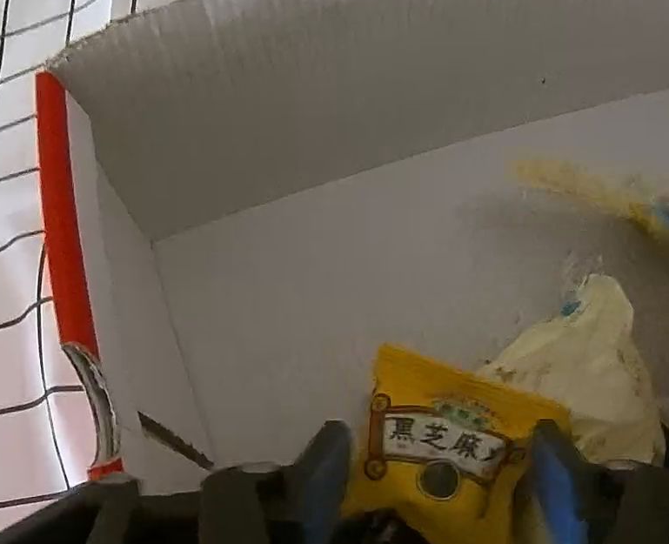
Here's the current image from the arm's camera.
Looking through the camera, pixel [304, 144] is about 24.9 cm away.
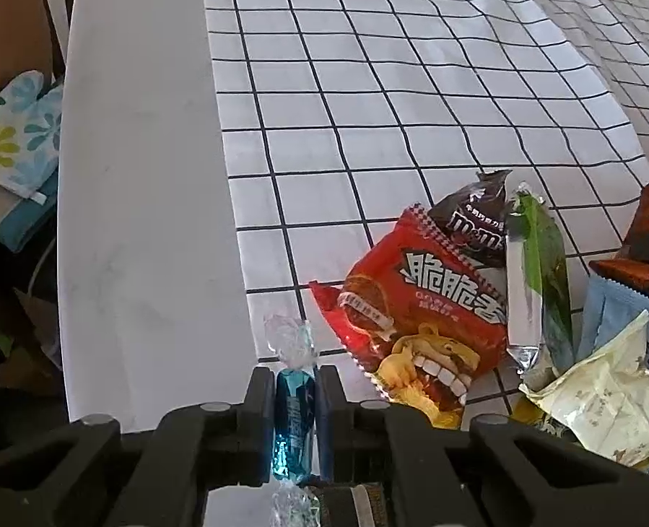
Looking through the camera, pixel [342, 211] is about 31.2 cm away.
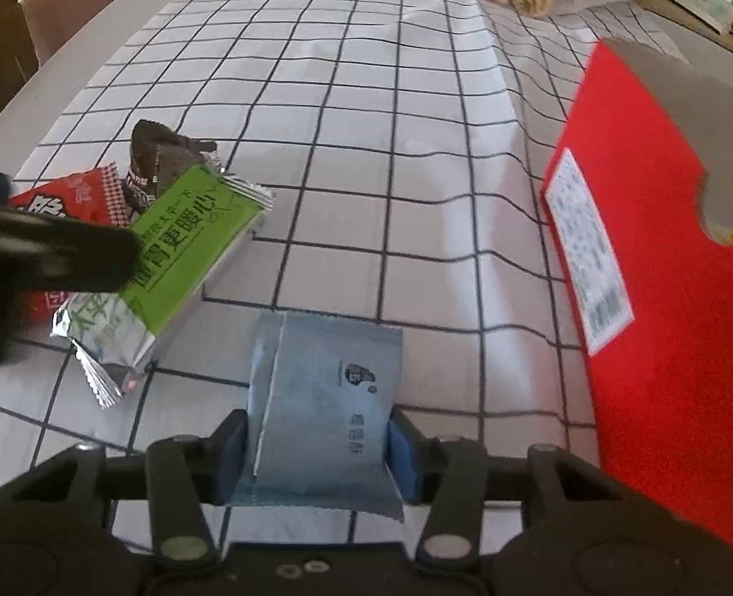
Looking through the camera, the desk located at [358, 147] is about 25.9 cm away.
